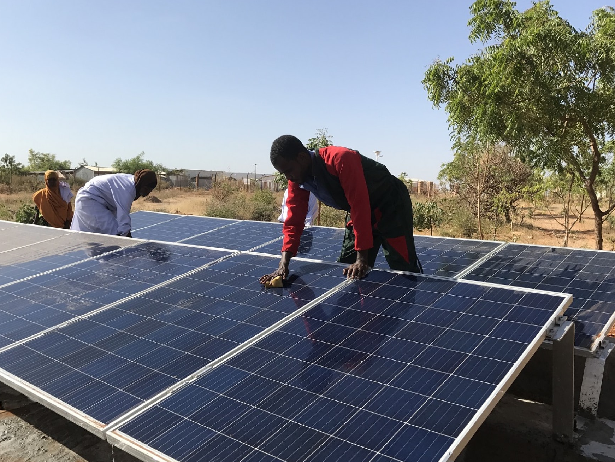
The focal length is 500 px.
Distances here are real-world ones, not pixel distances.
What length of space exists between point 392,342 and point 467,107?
291 inches

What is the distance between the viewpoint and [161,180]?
51357mm

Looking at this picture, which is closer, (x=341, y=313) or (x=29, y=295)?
(x=341, y=313)

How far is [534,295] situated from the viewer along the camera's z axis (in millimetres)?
3414

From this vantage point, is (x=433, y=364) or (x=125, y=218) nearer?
(x=433, y=364)

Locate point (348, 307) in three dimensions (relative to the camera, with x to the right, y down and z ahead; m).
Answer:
(0.30, 0.55, 3.62)

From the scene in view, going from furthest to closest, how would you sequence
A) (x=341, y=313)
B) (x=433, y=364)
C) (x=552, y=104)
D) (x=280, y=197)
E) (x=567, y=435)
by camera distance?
(x=280, y=197)
(x=552, y=104)
(x=567, y=435)
(x=341, y=313)
(x=433, y=364)

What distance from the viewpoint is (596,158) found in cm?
897

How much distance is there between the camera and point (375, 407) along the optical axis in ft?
8.30

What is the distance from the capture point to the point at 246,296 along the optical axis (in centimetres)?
413

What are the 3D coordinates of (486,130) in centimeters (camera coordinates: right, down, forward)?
(313, -175, 877)

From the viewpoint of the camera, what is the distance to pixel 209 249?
18.7 ft

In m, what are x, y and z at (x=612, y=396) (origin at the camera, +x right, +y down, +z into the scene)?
(3.22, 1.75, 5.31)

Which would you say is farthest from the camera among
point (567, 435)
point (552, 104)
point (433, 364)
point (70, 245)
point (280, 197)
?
point (280, 197)

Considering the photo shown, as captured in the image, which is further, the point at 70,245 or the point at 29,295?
the point at 70,245

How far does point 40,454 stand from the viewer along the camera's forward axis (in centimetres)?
381

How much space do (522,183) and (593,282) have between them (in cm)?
1724

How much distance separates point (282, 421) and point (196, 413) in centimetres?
47

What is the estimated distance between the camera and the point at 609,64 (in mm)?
7974

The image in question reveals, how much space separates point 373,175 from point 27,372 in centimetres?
312

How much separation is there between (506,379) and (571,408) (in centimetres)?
198

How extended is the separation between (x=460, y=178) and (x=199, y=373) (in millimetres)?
18999

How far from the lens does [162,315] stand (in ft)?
12.9
